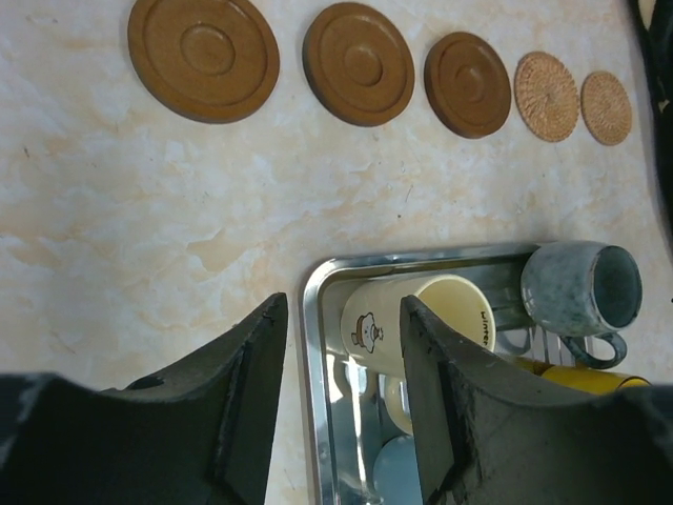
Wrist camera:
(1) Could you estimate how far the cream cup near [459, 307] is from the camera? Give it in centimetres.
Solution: 30.9
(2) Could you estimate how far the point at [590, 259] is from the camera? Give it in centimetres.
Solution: 36.6
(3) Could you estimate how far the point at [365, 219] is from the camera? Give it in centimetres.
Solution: 36.6
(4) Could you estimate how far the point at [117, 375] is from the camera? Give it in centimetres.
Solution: 27.5
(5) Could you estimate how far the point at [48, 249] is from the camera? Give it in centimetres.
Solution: 26.3
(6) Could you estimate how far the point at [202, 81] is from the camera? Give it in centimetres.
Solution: 30.5
